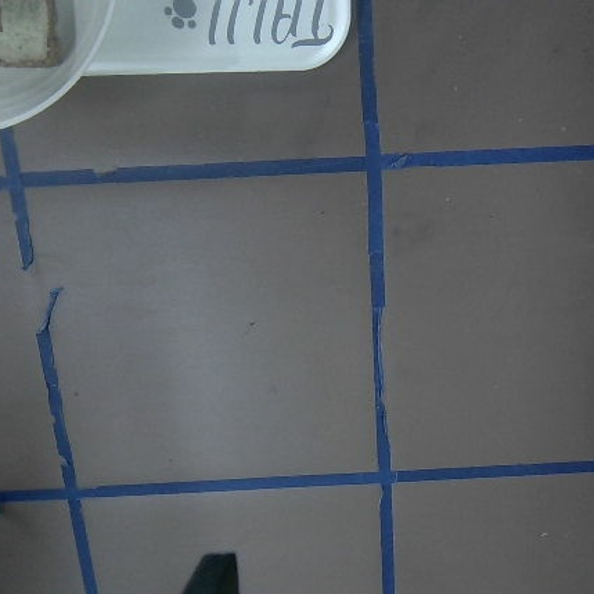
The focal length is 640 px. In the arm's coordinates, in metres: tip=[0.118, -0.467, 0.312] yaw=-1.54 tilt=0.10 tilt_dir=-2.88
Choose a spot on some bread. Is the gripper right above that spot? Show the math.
Bread: pixel (27, 42)
Spot straight below the gripper: (388, 321)
Error right in the image ≈ -0.198 m
Error up in the image ≈ 0.179 m
Image right, in the arm's axes = (cos(yaw), sin(yaw)) = (cos(-1.54), sin(-1.54)) = (0.031, -1.000)
Image up, in the arm's axes = (-sin(yaw), cos(yaw)) = (1.000, 0.031)
Move = error right · image right + error up · image up = -0.198 · (0.031, -1.000) + 0.179 · (1.000, 0.031) = (0.173, 0.204) m
New position = tip + move = (0.118, -0.467) + (0.173, 0.204) = (0.291, -0.263) m
Length of the move = √(0.173² + 0.204²) = 0.267 m
Lined up (within 0.02 m)? 0.267 ≥ 0.02, so no
